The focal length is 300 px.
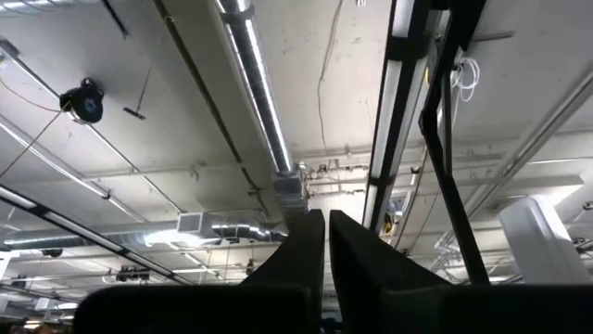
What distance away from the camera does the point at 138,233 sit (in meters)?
2.744

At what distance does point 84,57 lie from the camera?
53.69 inches

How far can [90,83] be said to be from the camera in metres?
1.475

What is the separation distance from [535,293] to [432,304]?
12mm

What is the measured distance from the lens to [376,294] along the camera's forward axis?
5.8 cm

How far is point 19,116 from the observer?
1644 millimetres

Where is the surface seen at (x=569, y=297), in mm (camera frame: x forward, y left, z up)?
(35, -32, -15)

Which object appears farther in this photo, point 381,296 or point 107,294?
point 381,296

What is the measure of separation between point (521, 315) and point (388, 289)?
0.075 ft

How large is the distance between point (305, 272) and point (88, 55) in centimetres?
169.6

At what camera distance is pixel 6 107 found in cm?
159.0

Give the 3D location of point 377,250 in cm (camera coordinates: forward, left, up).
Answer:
(7.3, -1.9, -2.0)

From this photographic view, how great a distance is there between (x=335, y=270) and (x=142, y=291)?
0.067 meters

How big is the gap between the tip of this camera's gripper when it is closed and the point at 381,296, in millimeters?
54

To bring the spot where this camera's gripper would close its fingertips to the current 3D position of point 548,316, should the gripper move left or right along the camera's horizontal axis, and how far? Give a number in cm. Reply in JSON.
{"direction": "right", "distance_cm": 2.0}

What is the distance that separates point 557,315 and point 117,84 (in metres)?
1.803

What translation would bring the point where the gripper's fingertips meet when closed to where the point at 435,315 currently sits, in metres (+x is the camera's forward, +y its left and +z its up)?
(-0.071, -0.007, 0.000)

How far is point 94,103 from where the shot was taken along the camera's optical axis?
150.0 cm

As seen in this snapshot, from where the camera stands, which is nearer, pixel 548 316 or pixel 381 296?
pixel 548 316

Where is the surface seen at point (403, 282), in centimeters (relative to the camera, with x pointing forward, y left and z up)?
(5.8, -2.0, -2.2)

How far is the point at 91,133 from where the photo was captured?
179.1cm

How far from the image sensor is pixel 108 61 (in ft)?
4.543
